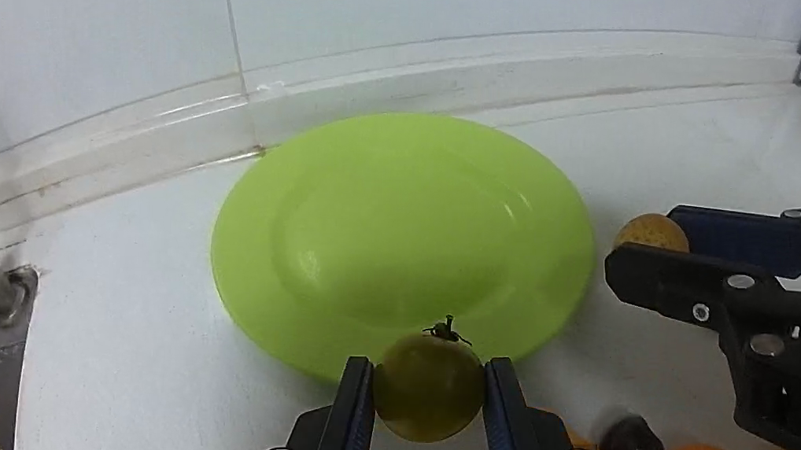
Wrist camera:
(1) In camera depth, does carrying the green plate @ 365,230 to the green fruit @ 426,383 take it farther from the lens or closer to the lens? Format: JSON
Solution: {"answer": "closer"}
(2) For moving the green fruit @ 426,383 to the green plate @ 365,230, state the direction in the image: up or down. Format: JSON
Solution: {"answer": "up"}
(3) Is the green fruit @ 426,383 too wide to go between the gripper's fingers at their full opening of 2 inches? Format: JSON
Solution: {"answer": false}
